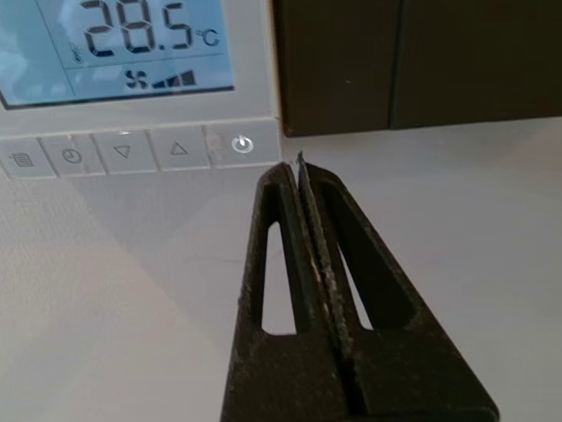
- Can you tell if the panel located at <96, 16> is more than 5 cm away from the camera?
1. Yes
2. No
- 1.
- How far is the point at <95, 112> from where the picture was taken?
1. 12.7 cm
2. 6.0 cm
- 1.
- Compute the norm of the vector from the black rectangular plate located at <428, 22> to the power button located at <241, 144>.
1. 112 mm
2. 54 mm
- 2.
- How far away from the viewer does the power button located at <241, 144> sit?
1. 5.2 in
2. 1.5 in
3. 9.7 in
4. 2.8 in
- 1.
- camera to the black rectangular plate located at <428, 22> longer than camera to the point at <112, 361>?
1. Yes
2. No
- 2.
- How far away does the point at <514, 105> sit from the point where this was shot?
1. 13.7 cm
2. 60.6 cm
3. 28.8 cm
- 1.
